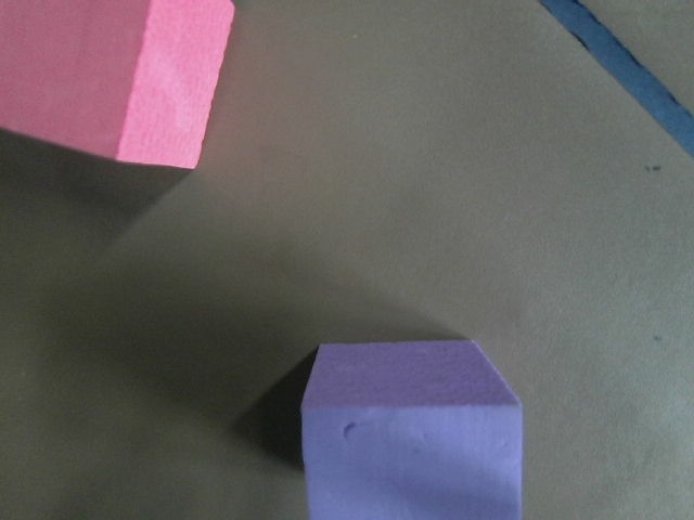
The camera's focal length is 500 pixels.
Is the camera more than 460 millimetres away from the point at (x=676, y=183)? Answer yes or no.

no

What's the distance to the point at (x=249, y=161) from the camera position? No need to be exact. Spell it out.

one hundred eighty-eight millimetres

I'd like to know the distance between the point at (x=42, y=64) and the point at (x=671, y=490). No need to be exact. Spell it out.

two hundred sixty-two millimetres

